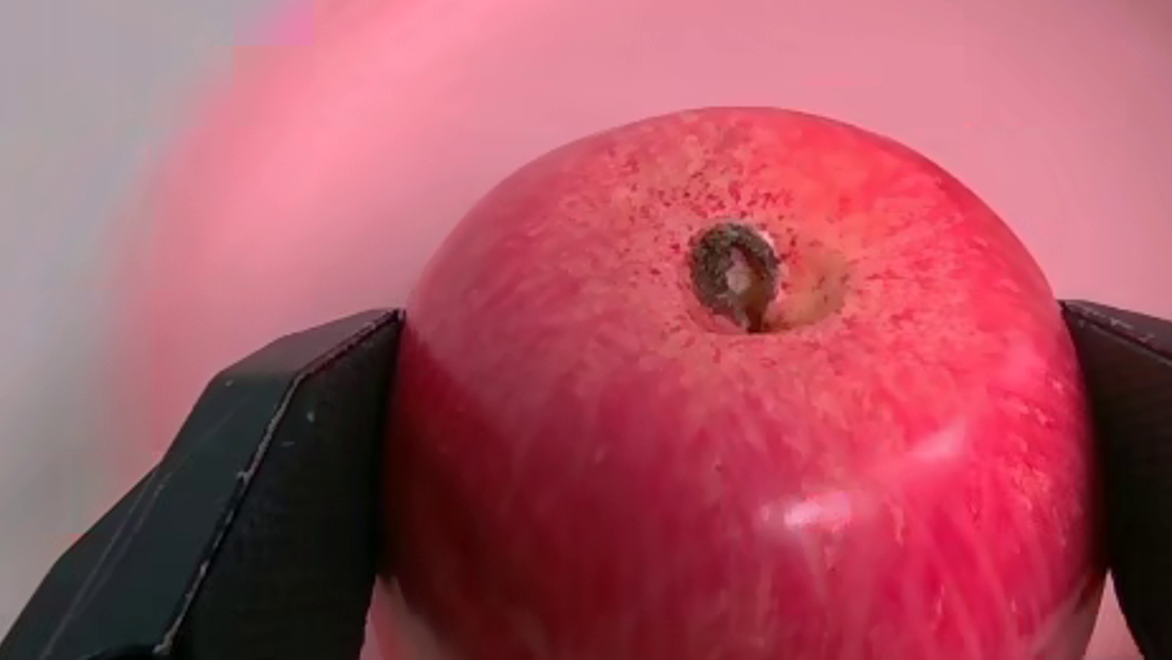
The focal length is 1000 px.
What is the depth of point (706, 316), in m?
0.08
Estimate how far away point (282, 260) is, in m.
0.18
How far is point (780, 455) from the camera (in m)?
0.07
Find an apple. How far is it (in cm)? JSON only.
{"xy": [744, 585], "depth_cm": 6.9}
